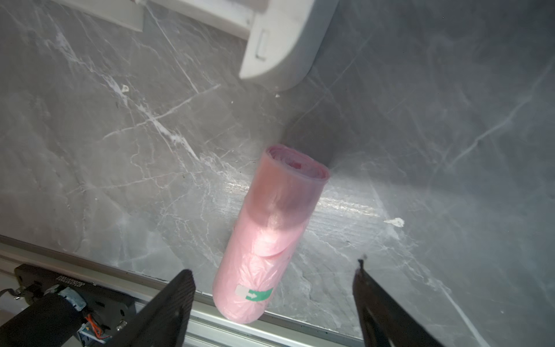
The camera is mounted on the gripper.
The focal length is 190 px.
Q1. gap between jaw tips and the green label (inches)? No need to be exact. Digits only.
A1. 2

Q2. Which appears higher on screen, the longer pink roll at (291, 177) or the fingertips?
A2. The longer pink roll at (291, 177).

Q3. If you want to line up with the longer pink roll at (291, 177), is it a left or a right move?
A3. right

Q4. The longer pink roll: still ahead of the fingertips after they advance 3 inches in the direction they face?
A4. No.

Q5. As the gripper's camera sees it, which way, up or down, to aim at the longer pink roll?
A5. up

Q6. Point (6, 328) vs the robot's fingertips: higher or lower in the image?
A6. Lower.

